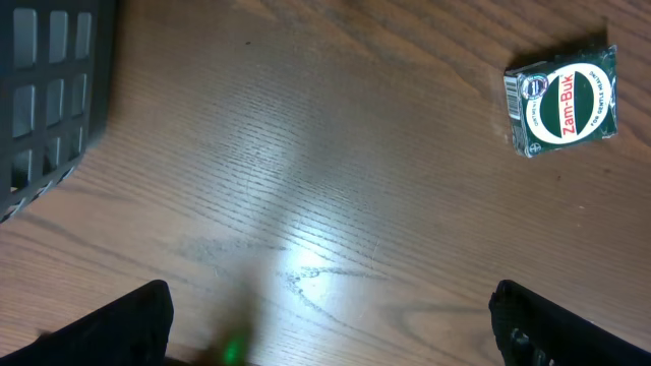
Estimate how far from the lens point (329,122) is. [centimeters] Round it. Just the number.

26

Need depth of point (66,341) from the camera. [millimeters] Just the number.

61

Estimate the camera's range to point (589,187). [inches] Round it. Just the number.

11

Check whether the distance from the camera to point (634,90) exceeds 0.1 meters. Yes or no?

yes

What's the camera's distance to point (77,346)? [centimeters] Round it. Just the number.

6

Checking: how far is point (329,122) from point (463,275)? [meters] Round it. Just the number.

0.19

